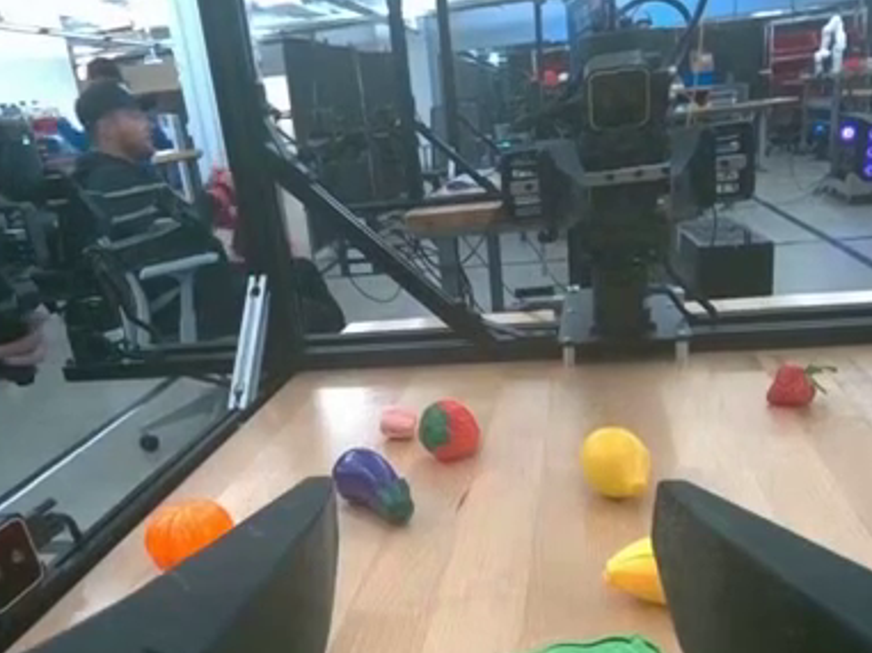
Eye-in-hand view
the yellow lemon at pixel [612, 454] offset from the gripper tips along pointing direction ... 33 centimetres
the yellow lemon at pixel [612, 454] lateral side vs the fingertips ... right
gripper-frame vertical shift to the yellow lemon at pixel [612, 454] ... down 14 centimetres
